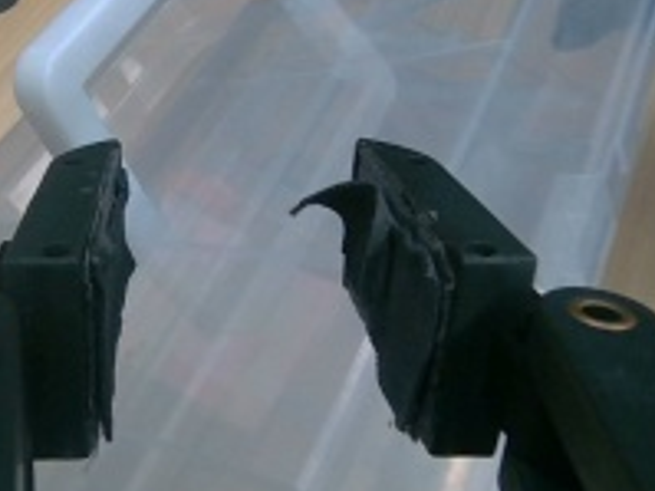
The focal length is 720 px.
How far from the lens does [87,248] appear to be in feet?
0.261

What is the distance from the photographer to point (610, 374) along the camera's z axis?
72 mm

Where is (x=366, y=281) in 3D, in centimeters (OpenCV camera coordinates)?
(0.5, 0.5, 10.5)

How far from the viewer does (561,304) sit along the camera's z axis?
8.2cm

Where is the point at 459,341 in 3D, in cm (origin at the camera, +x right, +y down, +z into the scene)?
(1.4, 1.1, 8.5)

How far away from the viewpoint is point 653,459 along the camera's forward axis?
0.063 metres

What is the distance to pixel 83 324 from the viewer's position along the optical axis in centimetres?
7.7

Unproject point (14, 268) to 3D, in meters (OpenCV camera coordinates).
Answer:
(-0.034, 0.003, 0.074)

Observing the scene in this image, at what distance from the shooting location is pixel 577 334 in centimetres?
7.8

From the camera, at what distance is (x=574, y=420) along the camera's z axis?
0.070 meters

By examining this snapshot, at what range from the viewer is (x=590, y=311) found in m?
0.083

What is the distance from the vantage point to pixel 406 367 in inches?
3.61
